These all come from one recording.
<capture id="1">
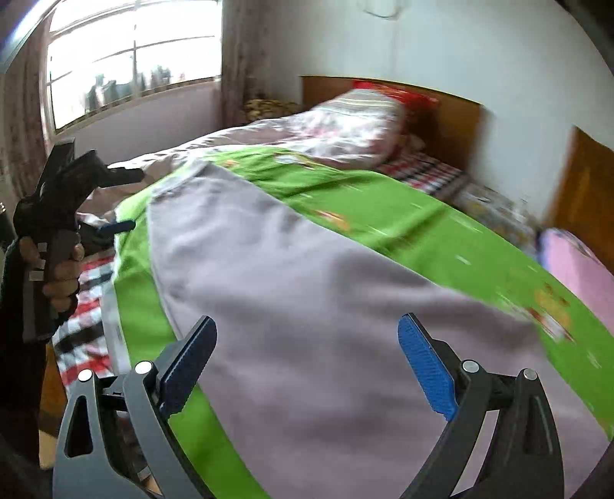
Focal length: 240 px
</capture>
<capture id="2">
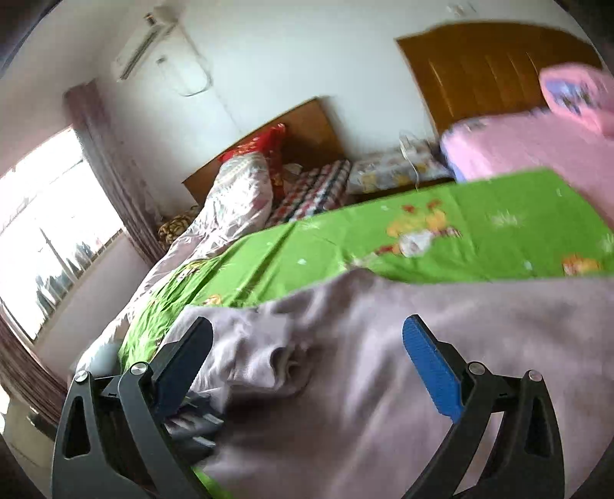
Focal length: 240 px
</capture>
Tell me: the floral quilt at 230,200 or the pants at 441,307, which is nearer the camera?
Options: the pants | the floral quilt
the pants
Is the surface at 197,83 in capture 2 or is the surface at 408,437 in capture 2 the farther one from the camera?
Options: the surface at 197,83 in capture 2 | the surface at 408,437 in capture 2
the surface at 197,83 in capture 2
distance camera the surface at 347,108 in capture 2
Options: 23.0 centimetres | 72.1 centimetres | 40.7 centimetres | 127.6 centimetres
127.6 centimetres
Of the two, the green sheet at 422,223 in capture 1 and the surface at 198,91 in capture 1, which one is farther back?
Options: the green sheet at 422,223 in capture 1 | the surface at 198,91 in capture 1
the surface at 198,91 in capture 1
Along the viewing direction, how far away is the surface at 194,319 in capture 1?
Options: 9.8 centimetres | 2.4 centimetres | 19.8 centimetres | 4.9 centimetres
19.8 centimetres
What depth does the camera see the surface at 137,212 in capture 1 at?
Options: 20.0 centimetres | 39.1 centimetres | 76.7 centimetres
39.1 centimetres
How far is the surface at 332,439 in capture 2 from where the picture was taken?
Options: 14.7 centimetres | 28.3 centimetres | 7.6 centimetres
14.7 centimetres
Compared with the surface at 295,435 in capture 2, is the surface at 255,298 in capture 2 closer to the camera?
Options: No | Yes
No
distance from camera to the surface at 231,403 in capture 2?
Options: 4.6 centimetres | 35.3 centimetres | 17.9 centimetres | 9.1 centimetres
17.9 centimetres
